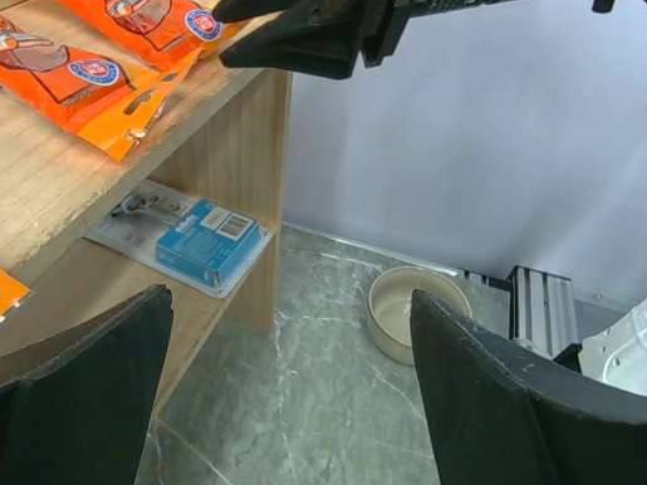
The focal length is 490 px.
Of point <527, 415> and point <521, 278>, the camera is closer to point <527, 415>.
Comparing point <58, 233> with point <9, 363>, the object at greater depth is point <58, 233>.
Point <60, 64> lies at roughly 0.248 m from the camera.
